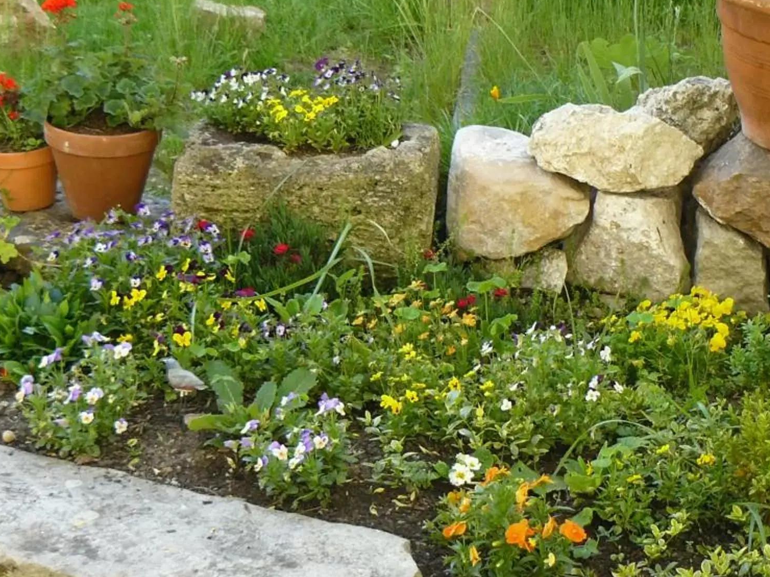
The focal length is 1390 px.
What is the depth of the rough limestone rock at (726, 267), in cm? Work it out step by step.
Edge pixels: (699, 207), (767, 311)
Real size ≈ 36.0 cm
Size in the image = sqrt((767 - 699)^2 + (311 - 207)^2) = 124 px
Distance = focal length * real size / size in the image = 1390 * 36.0 / 124 = 403.5 cm
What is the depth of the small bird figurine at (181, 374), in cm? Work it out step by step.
Edge pixels: (164, 359), (205, 390)
Real size ≈ 13.9 cm
Size in the image = sqrt((205 - 164)^2 + (390 - 359)^2) = 51 px
Distance = focal length * real size / size in the image = 1390 * 13.9 / 51 = 378.8 cm
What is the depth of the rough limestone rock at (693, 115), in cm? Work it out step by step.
Edge pixels: (648, 89), (725, 141)
Real size ≈ 28.4 cm
Size in the image = sqrt((725 - 648)^2 + (141 - 89)^2) = 93 px
Distance = focal length * real size / size in the image = 1390 * 28.4 / 93 = 424.5 cm
